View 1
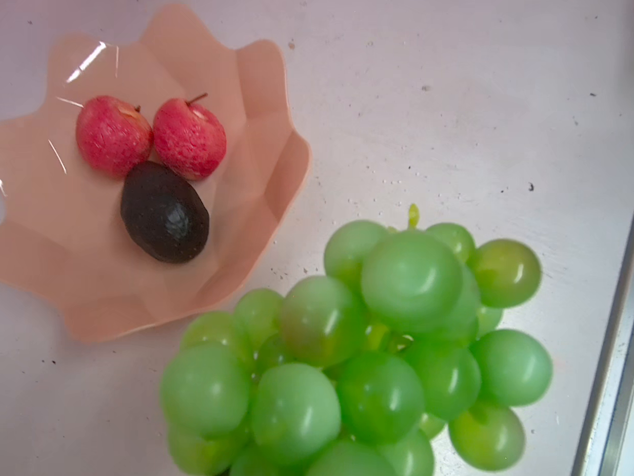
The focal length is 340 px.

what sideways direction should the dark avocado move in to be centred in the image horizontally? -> right
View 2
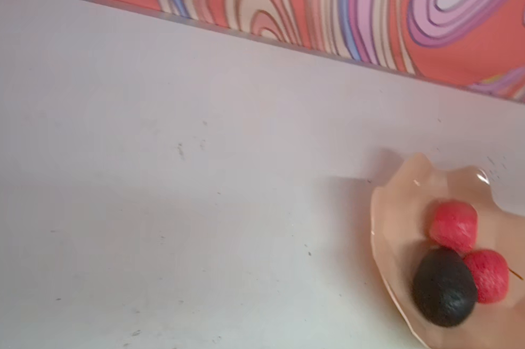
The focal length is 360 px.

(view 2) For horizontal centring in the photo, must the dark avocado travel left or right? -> left
